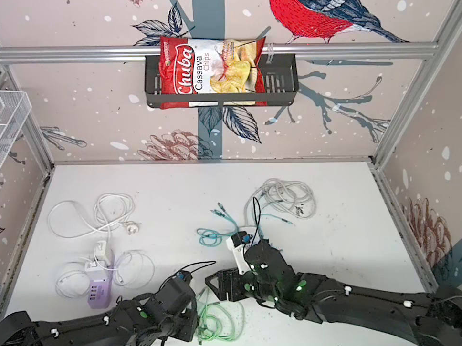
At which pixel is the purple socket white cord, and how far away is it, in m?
(113, 211), 1.103 m
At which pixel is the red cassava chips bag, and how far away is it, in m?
(187, 65), 0.908 m
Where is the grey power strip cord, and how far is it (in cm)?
(295, 198), 113.2 cm
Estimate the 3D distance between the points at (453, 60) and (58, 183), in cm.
125.5
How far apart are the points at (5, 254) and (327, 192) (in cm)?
103.1
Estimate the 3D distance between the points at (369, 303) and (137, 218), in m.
0.722
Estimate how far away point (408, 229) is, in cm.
111.4
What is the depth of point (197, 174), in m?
1.258
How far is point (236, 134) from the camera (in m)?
1.226
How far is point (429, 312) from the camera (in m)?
0.473
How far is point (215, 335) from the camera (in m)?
0.826
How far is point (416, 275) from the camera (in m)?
0.968
